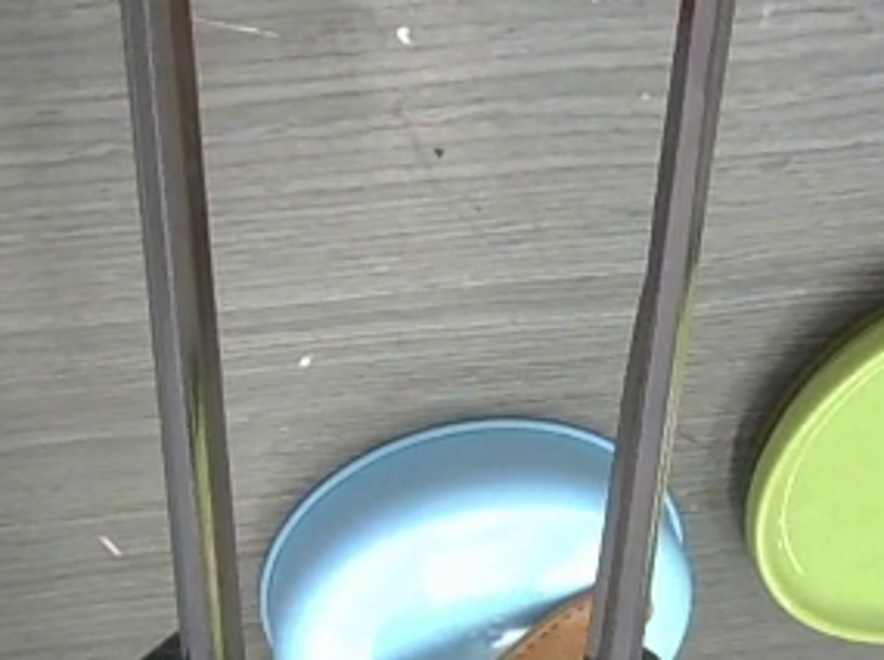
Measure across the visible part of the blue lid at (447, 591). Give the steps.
Actual size ~ 6.9 cm
Edges: (268, 564), (550, 607)
Size in pixels = sqrt((550 - 268)**2 + (607 - 564)**2) = 285 px
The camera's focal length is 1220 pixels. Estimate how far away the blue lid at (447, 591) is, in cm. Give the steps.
Depth = focal length * actual size / size in pixels = 1220 * 6.9 / 285 = 29.5 cm
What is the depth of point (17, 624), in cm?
30.5
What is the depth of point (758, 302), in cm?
27.2
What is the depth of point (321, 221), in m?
0.243
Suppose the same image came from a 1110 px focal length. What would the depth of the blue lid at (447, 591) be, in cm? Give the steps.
Depth = focal length * actual size / size in pixels = 1110 * 6.9 / 285 = 26.9 cm
